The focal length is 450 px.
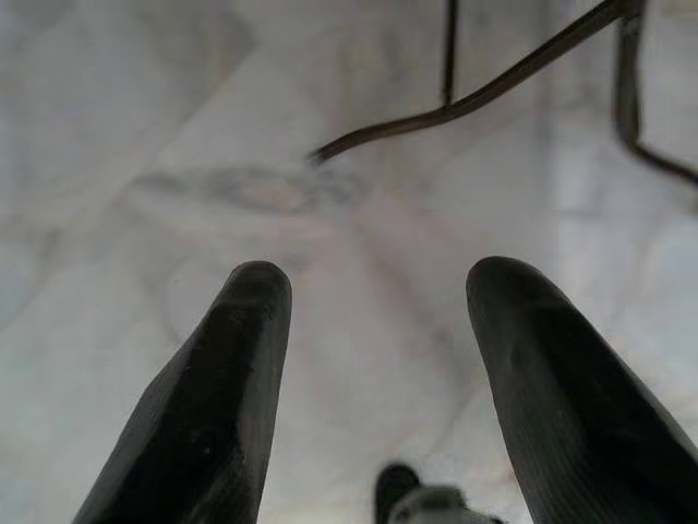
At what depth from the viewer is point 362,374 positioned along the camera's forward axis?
2.105ft

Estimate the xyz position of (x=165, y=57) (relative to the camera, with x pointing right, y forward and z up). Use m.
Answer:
(-0.346, 0.826, 0.378)

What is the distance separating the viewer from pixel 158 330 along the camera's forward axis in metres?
0.681

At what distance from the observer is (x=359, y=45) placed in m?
0.821

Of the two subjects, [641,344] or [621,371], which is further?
[641,344]

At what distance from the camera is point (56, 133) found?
2.655 feet

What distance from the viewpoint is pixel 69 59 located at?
32.67 inches

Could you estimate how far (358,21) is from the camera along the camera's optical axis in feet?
2.731

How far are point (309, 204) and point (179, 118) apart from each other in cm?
30.6

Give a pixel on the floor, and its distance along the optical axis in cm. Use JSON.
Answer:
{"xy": [131, 141], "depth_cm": 80.1}

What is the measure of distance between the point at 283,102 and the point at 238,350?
797mm

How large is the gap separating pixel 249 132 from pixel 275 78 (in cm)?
11.7

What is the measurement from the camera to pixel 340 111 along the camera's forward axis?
0.786 meters

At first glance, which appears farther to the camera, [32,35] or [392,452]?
[32,35]

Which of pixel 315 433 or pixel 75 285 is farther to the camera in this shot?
pixel 75 285

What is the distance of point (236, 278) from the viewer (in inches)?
3.59

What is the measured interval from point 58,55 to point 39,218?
0.314 metres

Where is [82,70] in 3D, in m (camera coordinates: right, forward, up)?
(-0.500, 0.826, 0.353)
